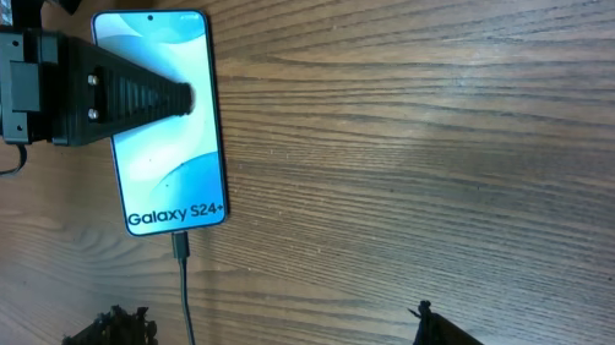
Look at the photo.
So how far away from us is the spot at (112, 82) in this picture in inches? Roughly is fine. About 10 inches
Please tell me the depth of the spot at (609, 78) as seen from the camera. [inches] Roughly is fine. About 7 inches
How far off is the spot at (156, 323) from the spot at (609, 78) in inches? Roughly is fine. About 16 inches
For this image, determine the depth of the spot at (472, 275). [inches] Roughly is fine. About 9 inches
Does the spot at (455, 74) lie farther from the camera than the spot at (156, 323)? No
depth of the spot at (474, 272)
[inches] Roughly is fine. About 9 inches
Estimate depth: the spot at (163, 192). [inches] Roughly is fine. About 11 inches
